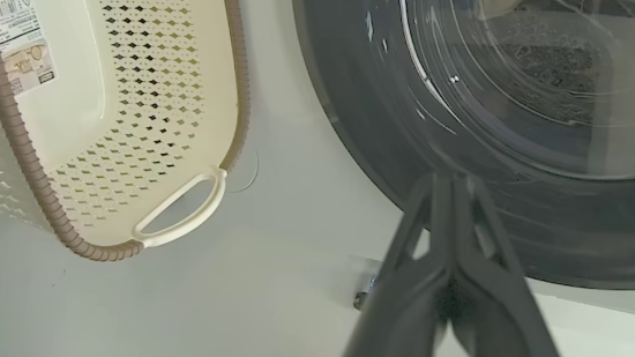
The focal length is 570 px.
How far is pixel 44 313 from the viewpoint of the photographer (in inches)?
23.91

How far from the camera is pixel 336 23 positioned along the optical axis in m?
0.445

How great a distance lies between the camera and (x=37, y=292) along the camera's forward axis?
0.596 metres

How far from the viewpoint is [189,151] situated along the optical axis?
0.571 m

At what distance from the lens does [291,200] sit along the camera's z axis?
0.593 metres

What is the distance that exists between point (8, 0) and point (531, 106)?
0.452 meters

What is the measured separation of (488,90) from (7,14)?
409mm

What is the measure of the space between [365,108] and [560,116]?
0.176 metres

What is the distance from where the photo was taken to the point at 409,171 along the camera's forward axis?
0.484 meters

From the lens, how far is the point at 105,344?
27.11 inches

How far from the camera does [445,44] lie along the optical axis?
0.488 m

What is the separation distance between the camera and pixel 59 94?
559 millimetres

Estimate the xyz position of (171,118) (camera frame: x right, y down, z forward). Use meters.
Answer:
(-0.134, -0.059, 0.572)

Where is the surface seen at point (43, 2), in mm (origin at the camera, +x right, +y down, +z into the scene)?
(-231, -152, 523)

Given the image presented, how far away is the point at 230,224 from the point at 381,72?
26.8 cm

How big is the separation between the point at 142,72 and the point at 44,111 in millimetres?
87

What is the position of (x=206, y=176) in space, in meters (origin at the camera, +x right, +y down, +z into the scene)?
(-0.100, -0.004, 0.563)

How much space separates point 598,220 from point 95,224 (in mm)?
419
